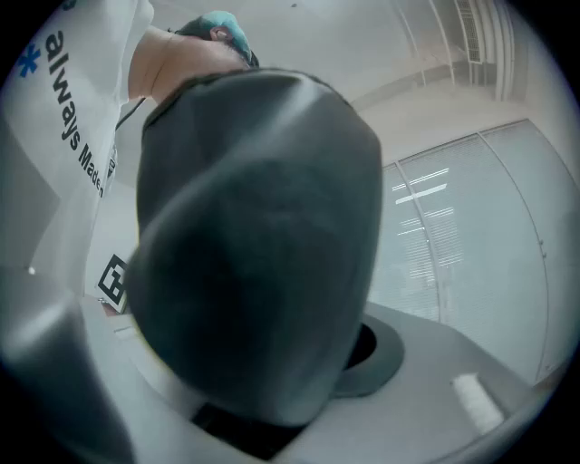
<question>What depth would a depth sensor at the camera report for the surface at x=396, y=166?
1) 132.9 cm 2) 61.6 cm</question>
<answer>1</answer>
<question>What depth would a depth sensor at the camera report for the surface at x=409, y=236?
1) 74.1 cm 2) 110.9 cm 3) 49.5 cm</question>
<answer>2</answer>
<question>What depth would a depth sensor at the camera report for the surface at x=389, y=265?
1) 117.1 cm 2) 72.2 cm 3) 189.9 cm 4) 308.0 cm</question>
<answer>1</answer>
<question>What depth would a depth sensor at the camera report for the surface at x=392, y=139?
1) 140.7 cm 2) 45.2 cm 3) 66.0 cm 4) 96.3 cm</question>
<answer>1</answer>
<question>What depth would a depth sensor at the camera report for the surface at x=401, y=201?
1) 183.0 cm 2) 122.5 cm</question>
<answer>2</answer>
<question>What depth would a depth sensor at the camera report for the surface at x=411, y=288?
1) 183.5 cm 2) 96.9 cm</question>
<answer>2</answer>
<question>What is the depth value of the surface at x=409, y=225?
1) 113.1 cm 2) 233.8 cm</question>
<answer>1</answer>
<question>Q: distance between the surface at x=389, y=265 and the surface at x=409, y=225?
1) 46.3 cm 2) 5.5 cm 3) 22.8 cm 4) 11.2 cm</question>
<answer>1</answer>
